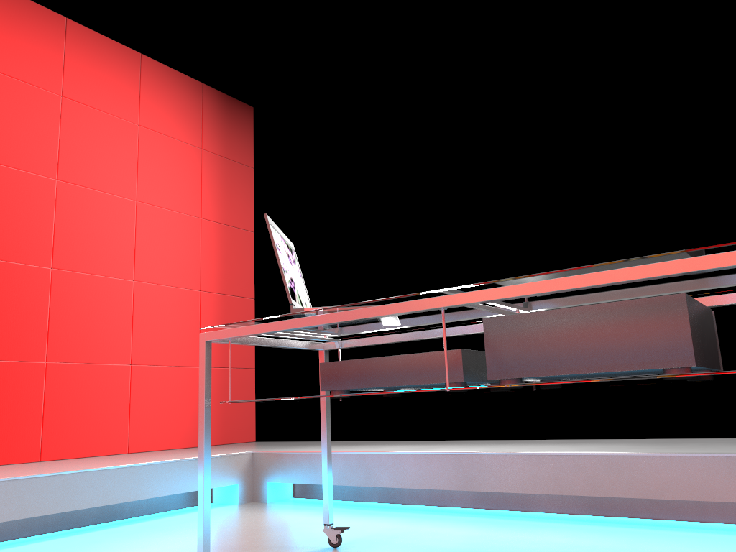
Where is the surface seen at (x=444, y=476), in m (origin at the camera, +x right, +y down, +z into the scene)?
(0.32, 0.83, 2.65)

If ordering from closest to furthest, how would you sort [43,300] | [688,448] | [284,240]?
1. [284,240]
2. [688,448]
3. [43,300]

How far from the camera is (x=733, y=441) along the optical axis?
101 inches

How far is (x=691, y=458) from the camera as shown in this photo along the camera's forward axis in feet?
6.99

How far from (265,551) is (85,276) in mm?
2130

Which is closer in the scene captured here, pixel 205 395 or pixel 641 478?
pixel 205 395

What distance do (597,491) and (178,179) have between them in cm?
316

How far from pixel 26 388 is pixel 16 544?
101 centimetres

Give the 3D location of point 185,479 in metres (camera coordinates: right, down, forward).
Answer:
(-0.84, 0.94, 2.95)

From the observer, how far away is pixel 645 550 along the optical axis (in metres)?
1.88

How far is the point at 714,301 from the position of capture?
1530mm

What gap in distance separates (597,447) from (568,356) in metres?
1.44

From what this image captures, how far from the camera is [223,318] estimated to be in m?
4.33

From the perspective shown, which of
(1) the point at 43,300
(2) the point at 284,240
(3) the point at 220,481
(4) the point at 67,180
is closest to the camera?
(2) the point at 284,240

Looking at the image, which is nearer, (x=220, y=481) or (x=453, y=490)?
(x=453, y=490)

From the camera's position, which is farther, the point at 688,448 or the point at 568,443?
the point at 568,443

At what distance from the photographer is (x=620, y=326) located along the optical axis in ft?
4.25

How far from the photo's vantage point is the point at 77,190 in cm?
361

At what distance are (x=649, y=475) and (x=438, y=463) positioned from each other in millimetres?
831

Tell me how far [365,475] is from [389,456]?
0.53 feet

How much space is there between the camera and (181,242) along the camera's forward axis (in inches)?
163

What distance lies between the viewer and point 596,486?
2.29m

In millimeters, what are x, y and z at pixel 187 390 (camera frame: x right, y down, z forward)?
(-1135, 720, 4003)
